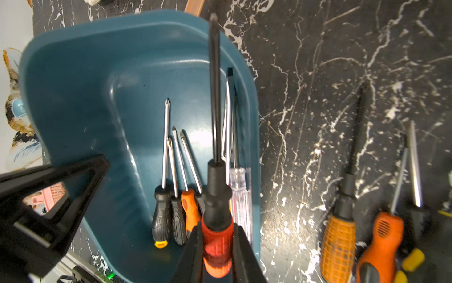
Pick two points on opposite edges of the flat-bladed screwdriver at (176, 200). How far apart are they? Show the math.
Actual span ≈ 13.9 cm
Edge pixels: (169, 136), (181, 245)
Apparent span = √((181 - 169)² + (245 - 136)²) = 110 px
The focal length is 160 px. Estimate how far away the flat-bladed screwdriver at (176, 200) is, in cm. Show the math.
Depth = focal length × actual span / apparent span = 160 × 13.9 / 110 = 20.2 cm
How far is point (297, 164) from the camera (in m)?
0.18
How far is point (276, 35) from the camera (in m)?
0.18
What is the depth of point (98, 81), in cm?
15.6
